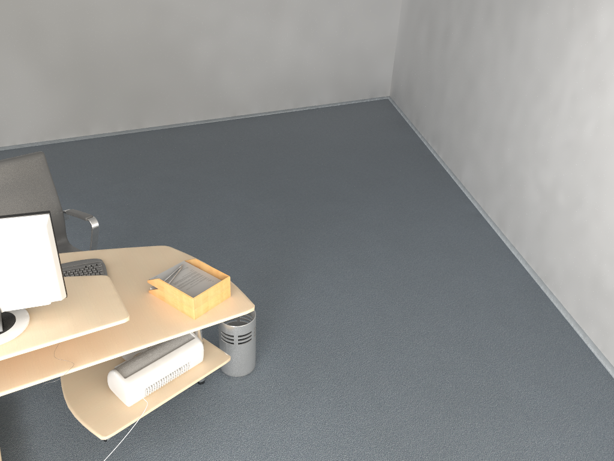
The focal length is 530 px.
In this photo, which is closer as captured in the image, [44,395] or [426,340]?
[44,395]

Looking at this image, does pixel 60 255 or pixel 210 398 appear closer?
pixel 60 255

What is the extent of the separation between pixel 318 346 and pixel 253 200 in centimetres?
205

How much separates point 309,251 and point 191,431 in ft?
6.20

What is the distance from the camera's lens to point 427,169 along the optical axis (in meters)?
5.89

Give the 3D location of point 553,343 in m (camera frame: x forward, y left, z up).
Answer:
(3.44, -1.59, -0.73)

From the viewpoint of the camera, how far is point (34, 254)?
1.91m

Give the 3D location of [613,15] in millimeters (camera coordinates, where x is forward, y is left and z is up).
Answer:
(3230, -1863, 1302)

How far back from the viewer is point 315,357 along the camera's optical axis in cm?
321

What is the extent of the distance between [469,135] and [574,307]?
227 centimetres

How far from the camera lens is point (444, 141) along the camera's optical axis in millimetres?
6021

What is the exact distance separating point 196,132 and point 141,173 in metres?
1.35

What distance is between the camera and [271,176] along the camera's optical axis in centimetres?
551

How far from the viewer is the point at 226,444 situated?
2638 millimetres

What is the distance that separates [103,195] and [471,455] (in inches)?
150

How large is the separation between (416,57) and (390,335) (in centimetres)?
475

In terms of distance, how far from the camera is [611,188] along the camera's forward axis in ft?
10.7

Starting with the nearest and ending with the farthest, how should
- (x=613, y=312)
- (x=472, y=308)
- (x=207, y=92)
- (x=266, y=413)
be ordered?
(x=266, y=413), (x=613, y=312), (x=472, y=308), (x=207, y=92)

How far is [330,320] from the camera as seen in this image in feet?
11.5

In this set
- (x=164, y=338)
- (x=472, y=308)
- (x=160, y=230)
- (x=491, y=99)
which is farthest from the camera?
(x=491, y=99)

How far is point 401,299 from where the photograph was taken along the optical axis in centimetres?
377

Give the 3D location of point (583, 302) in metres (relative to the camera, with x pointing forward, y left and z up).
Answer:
(3.53, -1.83, -0.48)

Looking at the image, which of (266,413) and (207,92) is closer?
(266,413)
